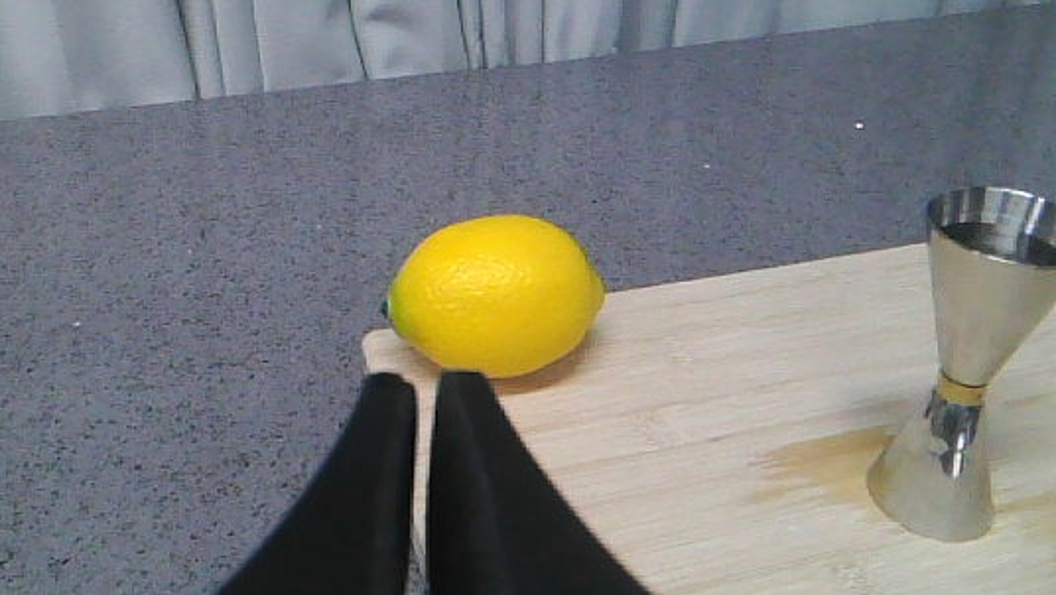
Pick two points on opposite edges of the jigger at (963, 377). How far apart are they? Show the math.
Real size ≈ 12.3 cm
Opposite edges: (928, 536), (1006, 188)
Size in pixels = sqrt((1006 - 928)^2 + (536 - 188)^2) = 357 px
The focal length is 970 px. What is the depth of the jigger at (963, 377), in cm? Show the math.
Distance = focal length * real size / size in pixels = 970 * 12.3 / 357 = 33.4 cm
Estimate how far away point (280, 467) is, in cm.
39.3
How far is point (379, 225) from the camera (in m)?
0.55
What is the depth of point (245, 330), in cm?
47.2
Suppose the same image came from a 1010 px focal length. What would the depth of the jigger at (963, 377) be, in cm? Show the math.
Distance = focal length * real size / size in pixels = 1010 * 12.3 / 357 = 34.8 cm
